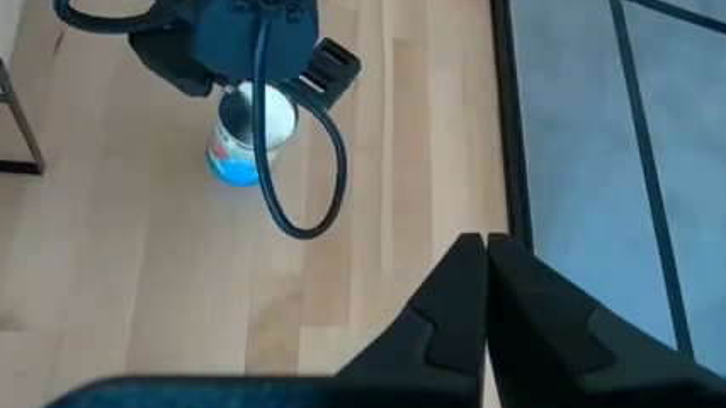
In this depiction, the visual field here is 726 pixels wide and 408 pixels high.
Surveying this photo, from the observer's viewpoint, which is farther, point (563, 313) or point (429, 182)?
point (429, 182)

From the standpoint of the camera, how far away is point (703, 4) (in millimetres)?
2449

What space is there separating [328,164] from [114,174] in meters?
0.20

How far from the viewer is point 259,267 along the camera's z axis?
21.02 inches

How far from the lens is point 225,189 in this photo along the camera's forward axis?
543mm

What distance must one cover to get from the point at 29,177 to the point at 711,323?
2098mm

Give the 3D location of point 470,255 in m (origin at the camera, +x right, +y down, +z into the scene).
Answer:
(0.018, 0.008, 0.089)

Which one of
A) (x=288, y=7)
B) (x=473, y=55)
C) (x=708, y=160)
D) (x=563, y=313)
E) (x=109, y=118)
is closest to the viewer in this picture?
(x=563, y=313)

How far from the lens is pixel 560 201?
5.820ft

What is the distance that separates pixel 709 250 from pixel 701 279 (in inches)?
5.47

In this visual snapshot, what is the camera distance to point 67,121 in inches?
20.14

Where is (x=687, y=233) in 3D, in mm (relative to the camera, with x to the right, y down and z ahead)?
(1215, 115, 1955)

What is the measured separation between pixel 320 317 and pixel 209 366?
0.342ft

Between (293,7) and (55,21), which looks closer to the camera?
(293,7)

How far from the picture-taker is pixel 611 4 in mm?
2185

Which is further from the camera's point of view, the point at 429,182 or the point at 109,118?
the point at 429,182

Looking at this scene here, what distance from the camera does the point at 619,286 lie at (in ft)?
5.79

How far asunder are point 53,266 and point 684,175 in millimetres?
2181

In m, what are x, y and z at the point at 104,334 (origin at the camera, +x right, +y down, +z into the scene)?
(-0.206, 0.104, 0.478)

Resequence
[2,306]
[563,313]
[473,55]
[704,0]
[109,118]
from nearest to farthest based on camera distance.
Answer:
[563,313] < [2,306] < [109,118] < [473,55] < [704,0]

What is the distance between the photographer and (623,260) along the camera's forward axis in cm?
179.7

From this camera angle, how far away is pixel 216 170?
0.54m

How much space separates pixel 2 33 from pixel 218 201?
0.22 metres
